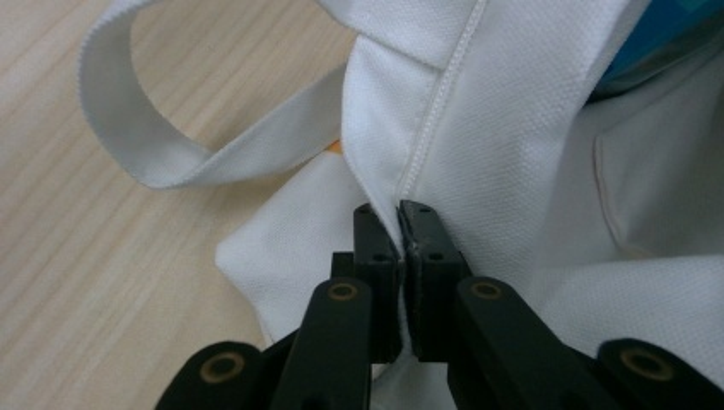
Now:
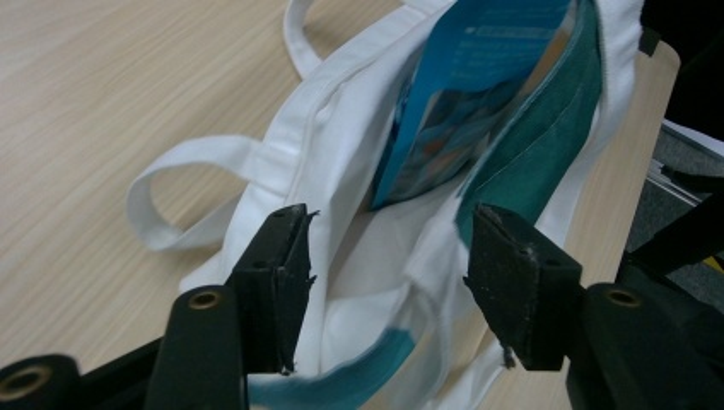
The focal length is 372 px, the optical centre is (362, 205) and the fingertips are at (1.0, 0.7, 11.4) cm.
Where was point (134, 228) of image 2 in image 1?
[108, 149]
